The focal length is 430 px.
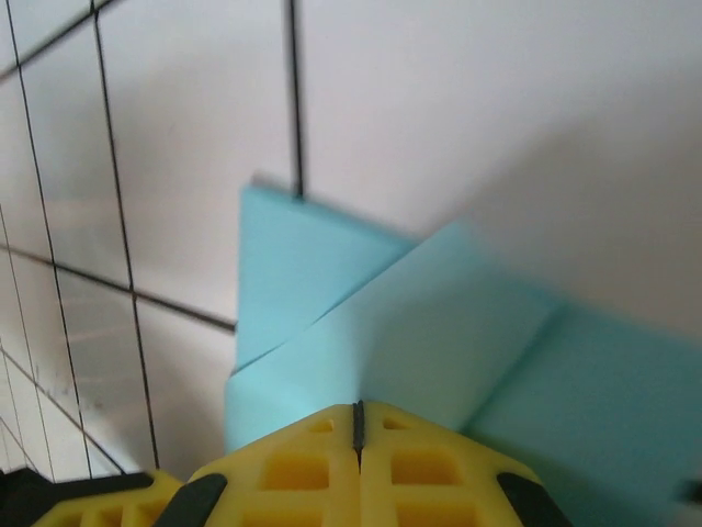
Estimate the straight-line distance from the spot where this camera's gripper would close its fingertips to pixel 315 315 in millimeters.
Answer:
26

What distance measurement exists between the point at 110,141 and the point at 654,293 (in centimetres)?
17.0

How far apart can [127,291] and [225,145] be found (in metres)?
0.092

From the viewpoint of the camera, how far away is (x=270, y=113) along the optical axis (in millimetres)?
99

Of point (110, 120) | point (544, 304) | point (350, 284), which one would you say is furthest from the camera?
point (110, 120)

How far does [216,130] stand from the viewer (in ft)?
0.372

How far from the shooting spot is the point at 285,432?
3.03 inches

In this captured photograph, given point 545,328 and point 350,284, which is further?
point 350,284

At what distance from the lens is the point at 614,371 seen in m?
0.061

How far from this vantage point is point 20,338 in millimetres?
324

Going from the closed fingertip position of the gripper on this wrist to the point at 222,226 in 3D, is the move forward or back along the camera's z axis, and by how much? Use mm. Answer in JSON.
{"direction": "forward", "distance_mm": 26}

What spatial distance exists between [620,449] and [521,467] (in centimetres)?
1.4

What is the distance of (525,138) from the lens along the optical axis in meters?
0.064

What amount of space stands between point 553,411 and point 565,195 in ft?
0.110

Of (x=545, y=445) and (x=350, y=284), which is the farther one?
(x=350, y=284)

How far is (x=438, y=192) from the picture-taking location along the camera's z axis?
7.4 cm

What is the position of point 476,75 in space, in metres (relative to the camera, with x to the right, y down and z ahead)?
(0.019, -0.030, 0.067)

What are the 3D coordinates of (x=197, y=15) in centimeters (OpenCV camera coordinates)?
(-3.9, -6.4, 11.0)

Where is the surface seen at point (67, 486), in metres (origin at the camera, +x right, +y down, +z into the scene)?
(-0.087, 0.067, 0.131)

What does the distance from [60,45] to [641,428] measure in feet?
0.732

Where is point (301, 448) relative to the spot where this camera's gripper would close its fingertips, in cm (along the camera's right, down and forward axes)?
(-1.0, -0.5, -2.2)

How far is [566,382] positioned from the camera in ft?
0.216

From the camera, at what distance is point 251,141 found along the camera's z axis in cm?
10.5

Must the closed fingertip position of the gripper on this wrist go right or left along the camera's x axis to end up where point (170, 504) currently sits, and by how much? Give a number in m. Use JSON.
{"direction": "left", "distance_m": 0.026}

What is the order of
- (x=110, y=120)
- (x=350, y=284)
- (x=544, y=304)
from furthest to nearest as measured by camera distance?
(x=110, y=120), (x=350, y=284), (x=544, y=304)

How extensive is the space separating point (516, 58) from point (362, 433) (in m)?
0.064

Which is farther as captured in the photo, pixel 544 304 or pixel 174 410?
pixel 174 410
